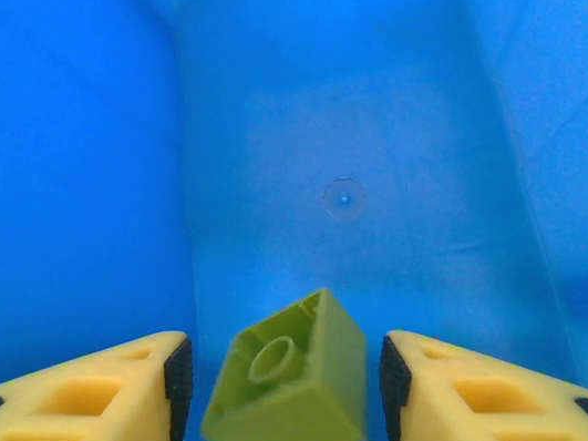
Operator: how far forward along the approach axis is the bin near x=193, y=127 relative to the finger tips
Robot: 4.3 inches.
Operator: In this picture, the bin near x=193, y=127 is left of the gripper or right?
Robot: Left.
Operator: how far the green lego near x=288, y=393 from gripper fingers
Robot: 0.3 inches.
